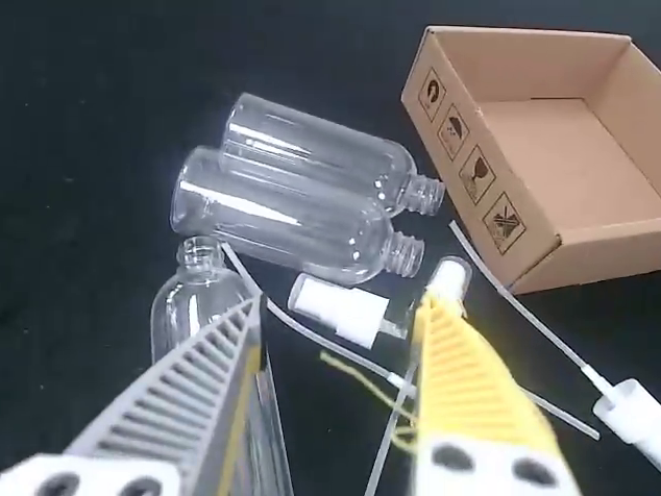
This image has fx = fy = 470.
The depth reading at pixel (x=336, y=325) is 204 mm.
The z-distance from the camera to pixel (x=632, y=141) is 330 mm.
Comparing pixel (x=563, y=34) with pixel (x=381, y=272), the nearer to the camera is pixel (x=381, y=272).
